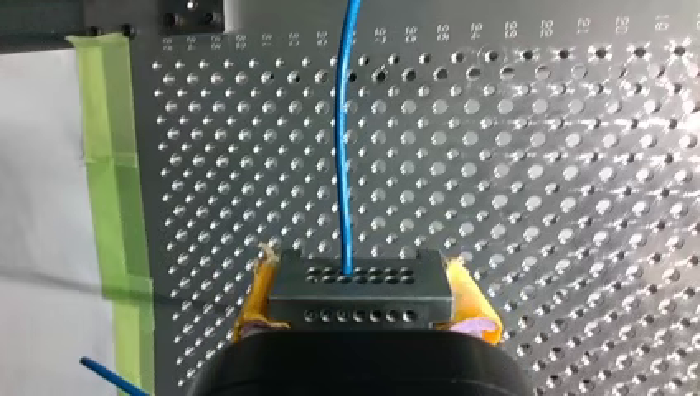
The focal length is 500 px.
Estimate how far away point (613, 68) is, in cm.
28.6
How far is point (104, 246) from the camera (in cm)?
42.0
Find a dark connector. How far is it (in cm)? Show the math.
Pixel: (359, 301)
Endpoints: (271, 289), (449, 289)
Span in pixels = 449 - 271 = 178 px
Real span ~ 4.3 cm
Depth = focal length * real span / span in pixels = 500 * 4.3 / 178 = 12.1 cm
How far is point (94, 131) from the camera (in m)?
0.399
